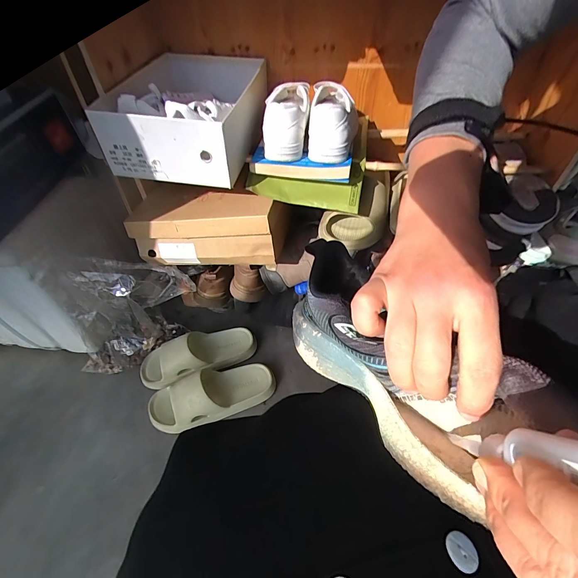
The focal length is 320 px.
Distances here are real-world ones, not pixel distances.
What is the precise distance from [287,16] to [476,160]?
0.513m

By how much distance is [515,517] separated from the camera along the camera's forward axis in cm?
11.4

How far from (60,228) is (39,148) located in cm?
13.4

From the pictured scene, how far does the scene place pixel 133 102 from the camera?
1.461 ft

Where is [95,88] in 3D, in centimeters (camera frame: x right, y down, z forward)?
(-26.8, -27.8, 44.1)

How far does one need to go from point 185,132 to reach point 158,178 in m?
0.104

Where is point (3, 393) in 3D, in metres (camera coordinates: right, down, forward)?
(-0.606, 0.222, 0.674)

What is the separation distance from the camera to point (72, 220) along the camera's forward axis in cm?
58.9

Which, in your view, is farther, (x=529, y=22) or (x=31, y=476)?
(x=31, y=476)

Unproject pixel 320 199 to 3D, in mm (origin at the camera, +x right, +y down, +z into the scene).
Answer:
(53, -150, 536)

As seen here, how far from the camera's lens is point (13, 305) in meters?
0.574

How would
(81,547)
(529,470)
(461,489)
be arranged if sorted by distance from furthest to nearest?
(81,547) > (461,489) > (529,470)

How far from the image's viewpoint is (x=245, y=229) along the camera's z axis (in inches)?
20.58

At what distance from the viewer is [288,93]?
0.514m

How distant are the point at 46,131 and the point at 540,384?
0.679 m

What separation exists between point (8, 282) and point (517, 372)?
69.3 cm

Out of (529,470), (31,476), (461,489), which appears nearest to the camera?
(529,470)

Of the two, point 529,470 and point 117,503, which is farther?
point 117,503

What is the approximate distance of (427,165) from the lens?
0.782ft

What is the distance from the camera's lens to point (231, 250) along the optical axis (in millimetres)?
556

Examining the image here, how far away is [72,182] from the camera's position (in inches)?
22.77

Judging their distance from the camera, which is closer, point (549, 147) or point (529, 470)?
point (529, 470)

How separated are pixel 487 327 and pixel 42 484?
735 millimetres
